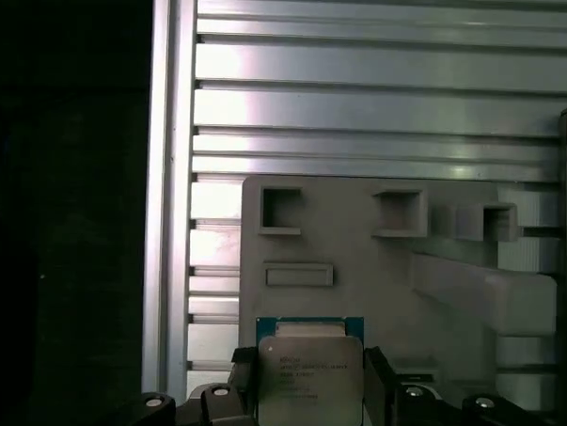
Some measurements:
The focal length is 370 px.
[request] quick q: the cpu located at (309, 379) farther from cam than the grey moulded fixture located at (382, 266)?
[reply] No
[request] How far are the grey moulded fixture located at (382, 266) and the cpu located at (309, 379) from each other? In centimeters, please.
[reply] 18.0 centimeters
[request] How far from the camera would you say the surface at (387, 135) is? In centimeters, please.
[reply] 32.3 centimeters
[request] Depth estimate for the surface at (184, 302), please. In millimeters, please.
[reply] 315 millimeters
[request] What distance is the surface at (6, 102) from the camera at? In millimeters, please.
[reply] 1129 millimeters
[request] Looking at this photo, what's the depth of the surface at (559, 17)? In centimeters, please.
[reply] 32.6 centimeters
